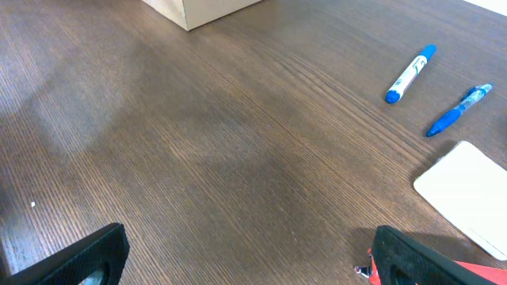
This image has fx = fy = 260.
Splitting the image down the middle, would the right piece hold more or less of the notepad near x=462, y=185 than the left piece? more
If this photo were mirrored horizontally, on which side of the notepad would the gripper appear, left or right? right
